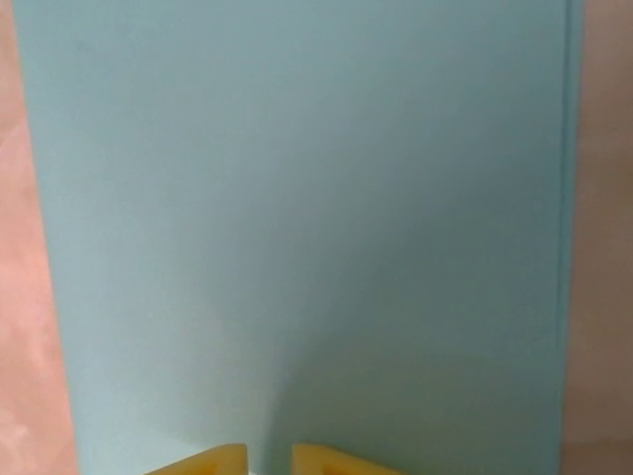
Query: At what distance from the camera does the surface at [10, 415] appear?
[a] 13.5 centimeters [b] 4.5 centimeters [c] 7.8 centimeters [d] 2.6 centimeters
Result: a
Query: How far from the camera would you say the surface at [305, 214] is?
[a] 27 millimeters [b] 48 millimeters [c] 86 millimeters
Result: c
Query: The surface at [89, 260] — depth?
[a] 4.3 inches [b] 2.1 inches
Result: a
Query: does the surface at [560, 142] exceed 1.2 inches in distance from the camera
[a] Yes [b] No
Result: a
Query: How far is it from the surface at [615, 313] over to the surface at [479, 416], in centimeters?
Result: 2.4 centimeters
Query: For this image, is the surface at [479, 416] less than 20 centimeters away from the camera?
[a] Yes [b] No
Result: a
